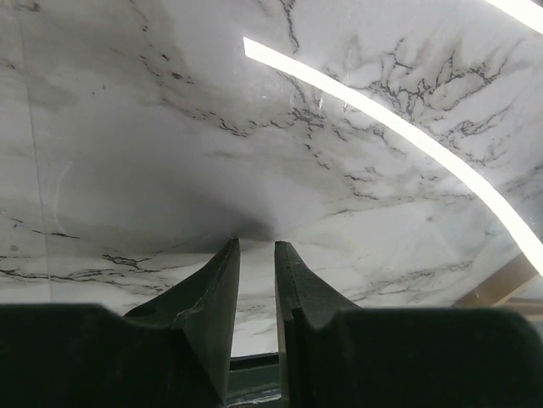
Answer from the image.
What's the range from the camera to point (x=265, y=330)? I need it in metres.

Roughly 0.22 m

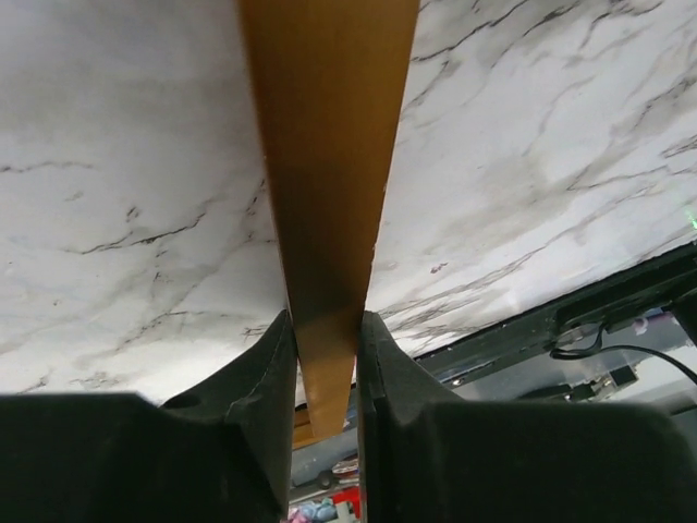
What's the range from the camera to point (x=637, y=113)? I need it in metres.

Roughly 0.11 m

